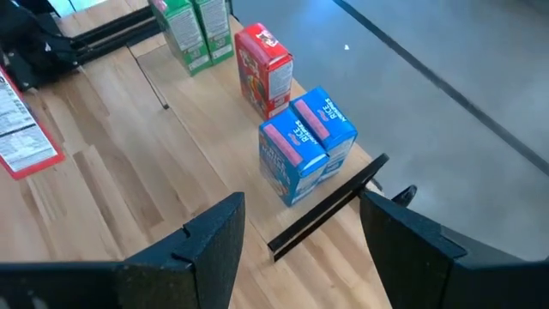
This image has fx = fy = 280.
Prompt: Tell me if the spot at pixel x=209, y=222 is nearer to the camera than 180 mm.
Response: yep

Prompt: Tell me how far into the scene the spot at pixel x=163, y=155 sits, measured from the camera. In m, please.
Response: 0.568

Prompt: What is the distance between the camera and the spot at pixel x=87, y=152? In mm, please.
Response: 567

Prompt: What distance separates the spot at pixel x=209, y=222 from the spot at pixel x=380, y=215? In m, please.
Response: 0.052

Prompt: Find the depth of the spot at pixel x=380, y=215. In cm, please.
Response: 8.7

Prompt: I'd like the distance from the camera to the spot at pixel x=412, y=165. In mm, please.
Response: 1505

